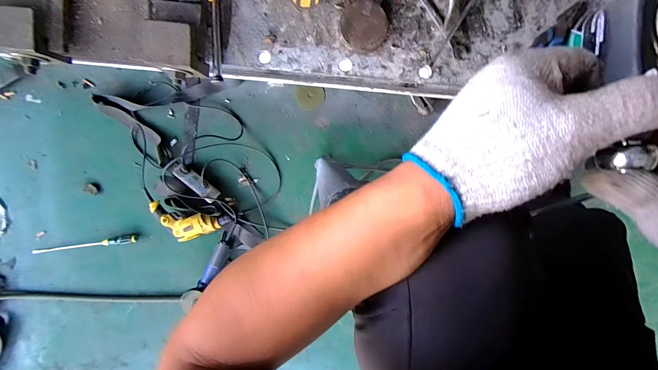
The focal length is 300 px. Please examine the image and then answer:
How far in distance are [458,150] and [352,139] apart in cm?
93.0

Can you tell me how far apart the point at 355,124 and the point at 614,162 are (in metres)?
0.924

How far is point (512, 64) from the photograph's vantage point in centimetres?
17.3

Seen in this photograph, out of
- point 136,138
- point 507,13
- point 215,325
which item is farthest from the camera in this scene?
point 136,138

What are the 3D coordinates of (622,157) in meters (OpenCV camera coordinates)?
(0.172, -0.016, 0.176)

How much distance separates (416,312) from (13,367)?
176.6cm

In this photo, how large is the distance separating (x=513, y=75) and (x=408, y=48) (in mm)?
418

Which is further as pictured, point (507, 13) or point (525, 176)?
point (507, 13)

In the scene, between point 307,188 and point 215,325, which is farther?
point 307,188

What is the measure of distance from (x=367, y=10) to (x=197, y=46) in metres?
0.293

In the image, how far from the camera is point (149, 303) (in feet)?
4.029

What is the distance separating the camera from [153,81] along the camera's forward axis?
3.397ft

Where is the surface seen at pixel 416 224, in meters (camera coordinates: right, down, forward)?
(0.053, 0.024, 0.182)

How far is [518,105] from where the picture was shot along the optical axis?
159 mm

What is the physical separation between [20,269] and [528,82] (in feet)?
5.331

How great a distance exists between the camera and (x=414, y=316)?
0.220 meters

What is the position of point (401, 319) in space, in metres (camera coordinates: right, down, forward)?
(0.055, 0.101, 0.225)

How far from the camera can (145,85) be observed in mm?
1029

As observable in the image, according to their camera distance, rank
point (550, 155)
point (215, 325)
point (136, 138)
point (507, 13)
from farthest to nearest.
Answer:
point (136, 138) → point (507, 13) → point (215, 325) → point (550, 155)

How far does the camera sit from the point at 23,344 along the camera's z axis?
1137mm

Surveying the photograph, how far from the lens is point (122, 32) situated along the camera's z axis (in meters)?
0.513

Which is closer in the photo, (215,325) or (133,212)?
(215,325)

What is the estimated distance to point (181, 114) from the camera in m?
1.061
